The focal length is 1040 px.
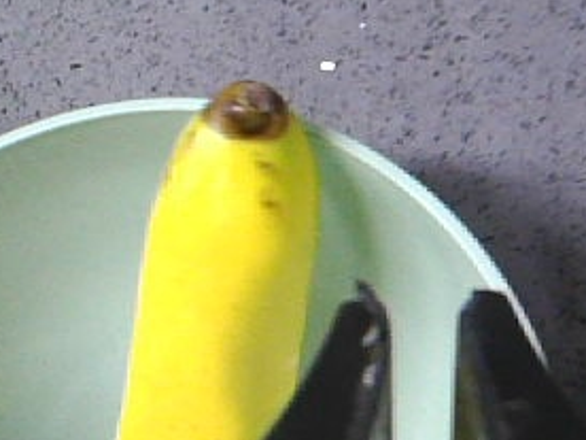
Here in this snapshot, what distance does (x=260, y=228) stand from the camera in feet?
0.749

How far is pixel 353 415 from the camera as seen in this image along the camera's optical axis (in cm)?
9.0

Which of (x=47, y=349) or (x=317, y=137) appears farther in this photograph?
(x=47, y=349)

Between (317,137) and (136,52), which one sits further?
(136,52)

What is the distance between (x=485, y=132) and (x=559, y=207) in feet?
0.118

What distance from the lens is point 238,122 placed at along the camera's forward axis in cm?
22.4

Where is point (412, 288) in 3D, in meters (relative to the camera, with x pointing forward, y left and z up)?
(0.257, -0.029, -0.017)

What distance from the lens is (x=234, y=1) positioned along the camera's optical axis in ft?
1.260

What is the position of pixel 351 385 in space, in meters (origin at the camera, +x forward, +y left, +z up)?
(0.095, -0.005, -0.015)

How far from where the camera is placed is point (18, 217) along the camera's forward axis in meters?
0.279

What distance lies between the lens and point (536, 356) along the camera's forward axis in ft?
0.323

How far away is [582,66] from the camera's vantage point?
337 mm

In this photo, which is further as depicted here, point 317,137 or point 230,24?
point 230,24

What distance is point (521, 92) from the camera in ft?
1.114

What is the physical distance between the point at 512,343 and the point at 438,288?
147 millimetres

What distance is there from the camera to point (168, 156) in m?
0.262

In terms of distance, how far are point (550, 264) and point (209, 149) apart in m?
0.136

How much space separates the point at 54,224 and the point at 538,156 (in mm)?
150

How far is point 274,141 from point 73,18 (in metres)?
0.203

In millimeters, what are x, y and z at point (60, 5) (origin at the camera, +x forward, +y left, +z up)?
(405, 89, 83)

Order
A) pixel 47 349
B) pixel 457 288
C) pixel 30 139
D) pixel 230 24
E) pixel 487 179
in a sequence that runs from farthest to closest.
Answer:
pixel 230 24 → pixel 487 179 → pixel 47 349 → pixel 30 139 → pixel 457 288

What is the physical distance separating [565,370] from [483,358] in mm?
216

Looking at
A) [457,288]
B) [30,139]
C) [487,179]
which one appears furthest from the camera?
[487,179]
